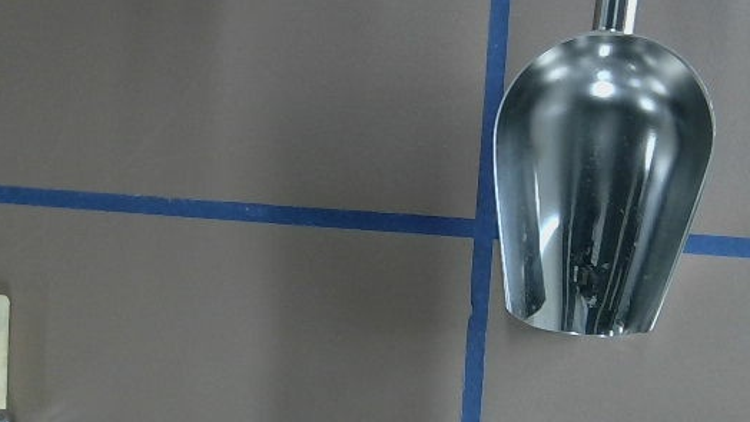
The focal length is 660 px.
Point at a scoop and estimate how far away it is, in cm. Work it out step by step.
Position in the image: (603, 198)
Edge pixels: (510, 87), (704, 87)
Span in the image = 704 - 510 = 194 px
Actual span ≈ 8.4 cm
Depth = focal length × actual span / span in the image = 660 × 8.4 / 194 = 28.6 cm
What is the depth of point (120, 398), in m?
0.359
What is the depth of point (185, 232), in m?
0.358
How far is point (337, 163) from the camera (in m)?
0.351
